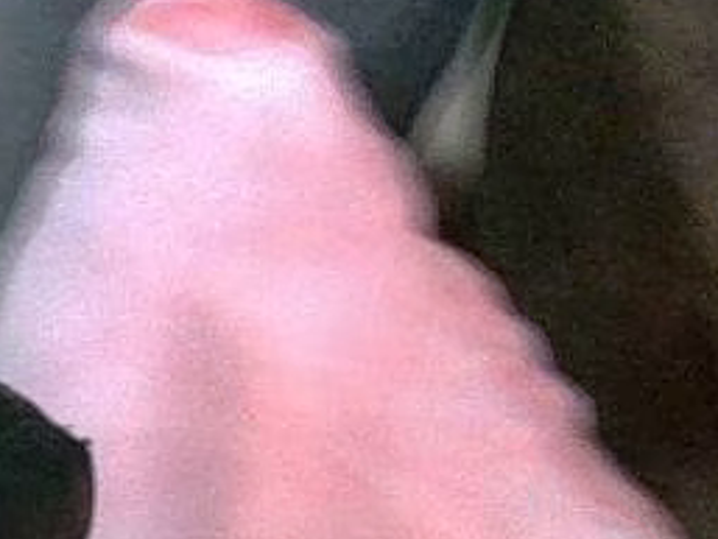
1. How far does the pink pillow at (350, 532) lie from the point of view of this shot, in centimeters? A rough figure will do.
Roughly 18 centimeters.
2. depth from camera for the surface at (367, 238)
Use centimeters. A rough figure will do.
Roughly 21 centimeters.
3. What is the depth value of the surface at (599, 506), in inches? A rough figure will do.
Roughly 7 inches.
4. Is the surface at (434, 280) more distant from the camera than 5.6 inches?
Yes.
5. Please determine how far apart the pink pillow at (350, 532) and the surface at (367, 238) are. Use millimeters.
Roughly 58 millimeters.
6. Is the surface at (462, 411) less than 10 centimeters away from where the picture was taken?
No.
